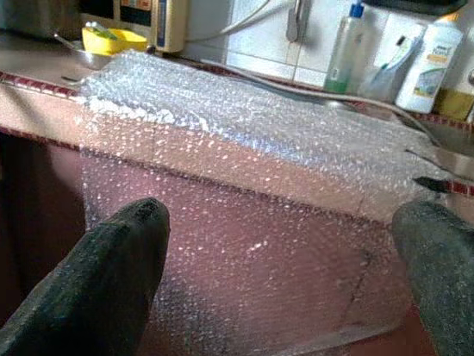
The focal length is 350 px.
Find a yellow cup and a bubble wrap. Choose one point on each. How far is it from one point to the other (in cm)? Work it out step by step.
Yellow cup: pixel (97, 45), depth ≈ 57.1 cm
Bubble wrap: pixel (276, 280), depth ≈ 50.1 cm
Gap across the image ≈ 46.9 cm
Depth gap = 57.1 - 50.1 = 7.0 cm
Total distance = sqrt(gap across the image^2 + depth gap^2) = sqrt(46.9^2 + 7.0^2) = 47.4 cm
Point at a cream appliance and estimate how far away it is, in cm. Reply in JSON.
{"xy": [159, 21], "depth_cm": 76.6}
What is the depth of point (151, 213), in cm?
8.6
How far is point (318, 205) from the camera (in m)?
0.443
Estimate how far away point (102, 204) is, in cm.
49.7
